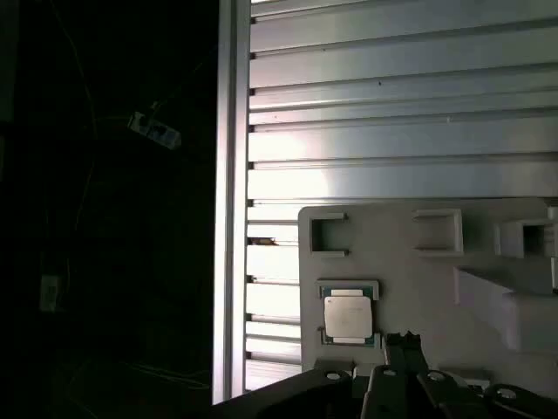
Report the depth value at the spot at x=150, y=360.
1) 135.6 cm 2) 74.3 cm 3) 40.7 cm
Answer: 1
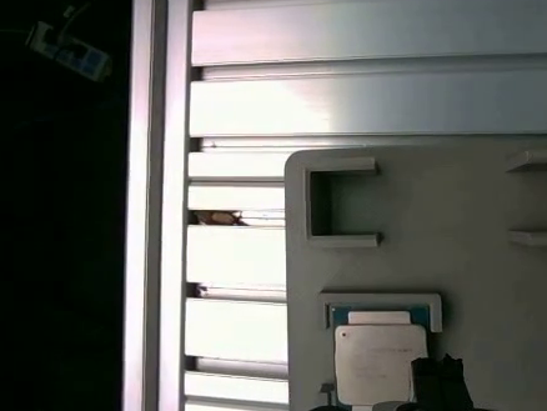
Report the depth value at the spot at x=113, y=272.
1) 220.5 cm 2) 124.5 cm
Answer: 2
